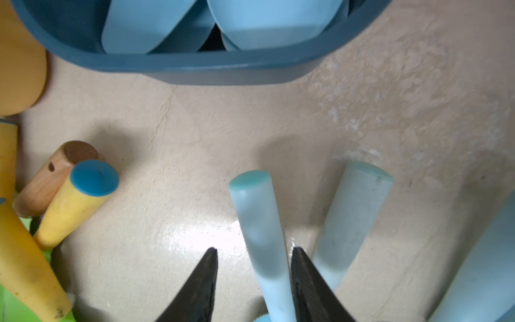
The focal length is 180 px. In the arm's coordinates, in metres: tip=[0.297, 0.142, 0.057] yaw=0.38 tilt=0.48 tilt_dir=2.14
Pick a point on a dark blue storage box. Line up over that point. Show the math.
Dark blue storage box: pixel (65, 24)
Going straight down, the gripper lands at: (257, 251)
Offset right in the picture ~ -0.091 m
Offset up in the picture ~ 0.111 m
Picture right, in the arm's axes = (cos(yaw), sin(yaw)) = (cos(0.38), sin(0.38)) = (0.929, 0.371)
Picture up, in the arm's axes = (-sin(yaw), cos(yaw)) = (-0.371, 0.929)
Move = offset right * picture right + offset up * picture up = -0.091 * (0.929, 0.371) + 0.111 * (-0.371, 0.929) = (-0.126, 0.069) m
Target = tip + move = (0.297, 0.142) + (-0.126, 0.069) = (0.171, 0.211) m
Distance to move = sqrt((-0.126)**2 + 0.069**2) = 0.144 m
Lined up before the move (within 0.02 m)? 0.144 >= 0.02, so no
